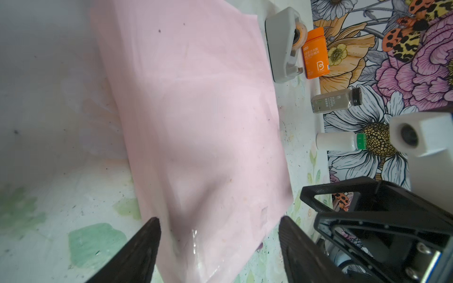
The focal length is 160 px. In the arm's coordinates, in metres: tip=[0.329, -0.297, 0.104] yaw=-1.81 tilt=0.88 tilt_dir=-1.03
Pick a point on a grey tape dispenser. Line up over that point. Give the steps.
Grey tape dispenser: at (284, 44)
Spot straight below the gripper: (205, 221)
Gap right in the picture ~ 0.210 m
Gap up in the picture ~ 0.232 m
Picture right, in the arm's axes = (cos(yaw), sin(yaw)) = (cos(-1.81), sin(-1.81)) = (-0.237, -0.972)
Picture up, in the arm's axes = (-sin(yaw), cos(yaw)) = (0.972, -0.237)
Move = gap right * picture right + gap up * picture up = 0.210 * (-0.237, -0.972) + 0.232 * (0.972, -0.237) = (0.176, -0.259) m
Target = tip + move = (0.329, -0.297) + (0.176, -0.259) = (0.505, -0.556) m
Distance to move = sqrt(0.176**2 + (-0.259)**2) = 0.313 m
Lined up to begin with (within 0.02 m)? 0.313 >= 0.02, so no
